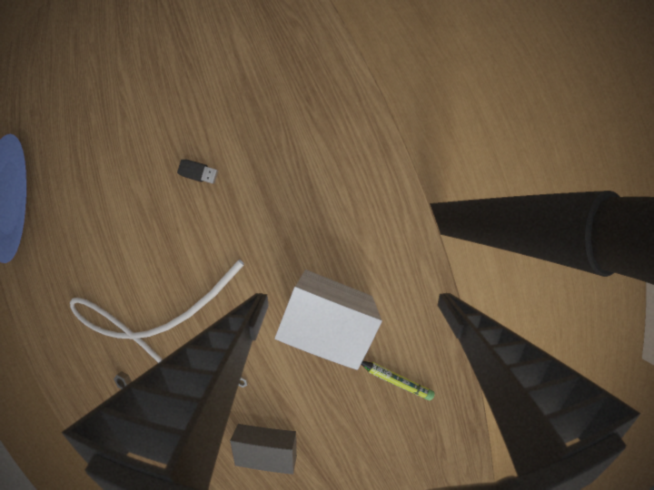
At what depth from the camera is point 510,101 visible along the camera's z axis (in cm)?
81.7

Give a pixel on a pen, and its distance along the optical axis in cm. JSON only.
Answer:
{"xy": [398, 380], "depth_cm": 23.6}

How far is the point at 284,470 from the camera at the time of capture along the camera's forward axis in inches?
9.17

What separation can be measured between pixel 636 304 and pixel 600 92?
103.4cm

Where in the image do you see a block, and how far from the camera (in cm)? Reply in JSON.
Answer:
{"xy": [330, 320], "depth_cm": 18.3}

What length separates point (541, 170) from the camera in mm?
838

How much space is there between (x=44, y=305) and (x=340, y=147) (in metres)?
0.422

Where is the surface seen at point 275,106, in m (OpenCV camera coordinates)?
(-0.043, -0.116, 0.225)

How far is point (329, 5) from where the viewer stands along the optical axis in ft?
0.694

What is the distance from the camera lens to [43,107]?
9.15 inches

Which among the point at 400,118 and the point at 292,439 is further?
the point at 400,118

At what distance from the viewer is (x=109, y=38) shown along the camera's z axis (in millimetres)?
220

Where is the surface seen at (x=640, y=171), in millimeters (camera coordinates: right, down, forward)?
(1497, -353, 797)

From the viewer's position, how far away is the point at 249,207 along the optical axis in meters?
0.235

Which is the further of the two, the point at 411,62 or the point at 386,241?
the point at 411,62

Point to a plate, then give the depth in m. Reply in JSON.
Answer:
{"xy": [11, 196], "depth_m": 0.244}

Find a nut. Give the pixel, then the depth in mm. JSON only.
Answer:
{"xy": [245, 381], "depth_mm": 248}

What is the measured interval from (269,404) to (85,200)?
28.9 centimetres

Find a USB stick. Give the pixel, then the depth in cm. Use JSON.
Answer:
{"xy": [197, 171], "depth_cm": 22.6}

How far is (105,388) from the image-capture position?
0.879ft

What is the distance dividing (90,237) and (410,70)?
967mm
